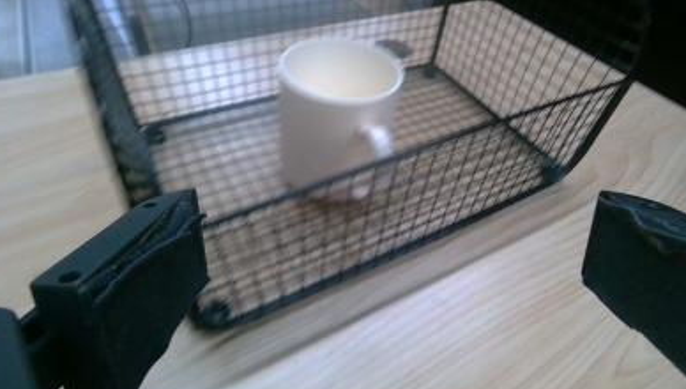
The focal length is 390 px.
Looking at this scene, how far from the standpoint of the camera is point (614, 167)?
35.5 cm

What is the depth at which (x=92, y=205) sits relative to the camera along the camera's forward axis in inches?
11.10

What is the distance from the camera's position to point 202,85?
0.391 m

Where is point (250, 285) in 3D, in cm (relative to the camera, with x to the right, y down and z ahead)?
(-5.9, 5.8, 24.7)

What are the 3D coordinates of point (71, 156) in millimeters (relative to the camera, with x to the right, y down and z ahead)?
(-218, -31, 313)

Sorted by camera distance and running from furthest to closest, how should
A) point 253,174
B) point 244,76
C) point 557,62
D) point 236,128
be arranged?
1. point 557,62
2. point 244,76
3. point 236,128
4. point 253,174

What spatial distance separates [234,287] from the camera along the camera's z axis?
244mm

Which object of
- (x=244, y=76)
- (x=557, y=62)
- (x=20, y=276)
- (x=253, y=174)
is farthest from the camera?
(x=557, y=62)

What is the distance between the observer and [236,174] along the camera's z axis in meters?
0.313

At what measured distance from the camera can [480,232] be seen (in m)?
0.291

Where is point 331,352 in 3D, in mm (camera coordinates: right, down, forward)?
(-7, 93, 224)

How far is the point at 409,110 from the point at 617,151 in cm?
21.1

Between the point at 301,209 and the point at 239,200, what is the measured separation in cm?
4.8

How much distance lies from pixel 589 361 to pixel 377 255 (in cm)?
14.6

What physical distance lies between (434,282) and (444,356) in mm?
50

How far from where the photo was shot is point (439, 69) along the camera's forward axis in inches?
17.41

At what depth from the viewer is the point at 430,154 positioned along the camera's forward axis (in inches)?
13.64

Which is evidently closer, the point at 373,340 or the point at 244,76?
the point at 373,340

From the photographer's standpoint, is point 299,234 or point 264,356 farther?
point 299,234

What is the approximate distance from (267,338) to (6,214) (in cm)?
20.8

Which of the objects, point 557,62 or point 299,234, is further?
point 557,62

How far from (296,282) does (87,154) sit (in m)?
0.207

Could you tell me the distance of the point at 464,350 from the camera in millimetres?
230
